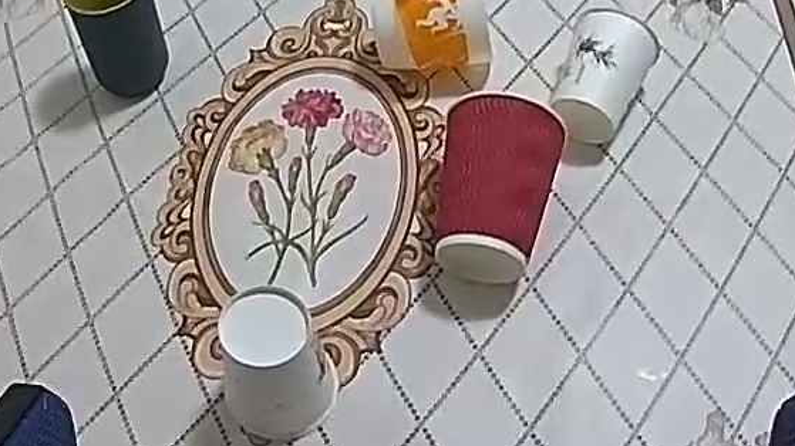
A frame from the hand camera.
Query: Numbering the items starting from the image's right edge, which gets number 1, the dark green cup near (114, 26) or the orange cup near (438, 26)?
Result: The orange cup
Query: If the red ribbed cup near (491, 185) were pushed sideways until it fit snugly against the dark green cup near (114, 26), which way would it travel in the photo, left or right?
Result: Left
Query: For the plain white cup near (273, 361) to be deleted by the crop, which half of the frame should be trimmed off, right or left?
Result: Left
Query: Of the two ends of the x-interval covering the plain white cup near (273, 361) and the red ribbed cup near (491, 185), which, left or right, is set by the plain white cup near (273, 361)?
Result: Left
